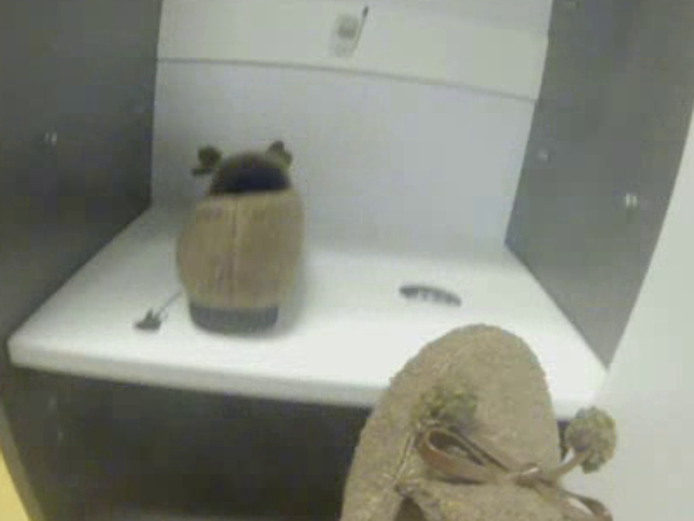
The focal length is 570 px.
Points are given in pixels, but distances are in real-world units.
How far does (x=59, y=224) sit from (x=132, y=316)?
0.297 ft

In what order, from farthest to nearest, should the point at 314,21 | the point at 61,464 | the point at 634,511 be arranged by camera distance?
the point at 314,21
the point at 61,464
the point at 634,511

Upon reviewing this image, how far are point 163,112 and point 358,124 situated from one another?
0.175m

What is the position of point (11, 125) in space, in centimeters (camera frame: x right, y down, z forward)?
(-17.1, -8.7, 25.2)

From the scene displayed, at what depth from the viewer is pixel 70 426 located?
35.1cm

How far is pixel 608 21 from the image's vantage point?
34.9 centimetres

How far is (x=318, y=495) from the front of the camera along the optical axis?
42.6cm

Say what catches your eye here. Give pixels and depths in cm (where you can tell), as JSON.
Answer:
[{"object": "grey shoe cabinet", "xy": [40, 129], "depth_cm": 28.4}, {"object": "tan fuzzy shoe", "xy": [476, 480]}, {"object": "matching tan shoe", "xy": [242, 249], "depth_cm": 28.5}]

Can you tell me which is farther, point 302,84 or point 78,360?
point 302,84

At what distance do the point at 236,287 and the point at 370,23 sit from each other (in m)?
0.321

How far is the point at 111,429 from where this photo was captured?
43.0 centimetres

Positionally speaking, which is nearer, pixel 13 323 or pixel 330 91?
pixel 13 323

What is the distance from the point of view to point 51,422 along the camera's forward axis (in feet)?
1.060

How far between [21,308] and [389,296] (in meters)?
0.227

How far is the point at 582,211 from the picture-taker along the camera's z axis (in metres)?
0.376

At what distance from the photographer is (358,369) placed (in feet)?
0.939

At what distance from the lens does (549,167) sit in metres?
0.442

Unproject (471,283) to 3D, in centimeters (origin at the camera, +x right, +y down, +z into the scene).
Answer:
(9.1, 1.8, 41.2)
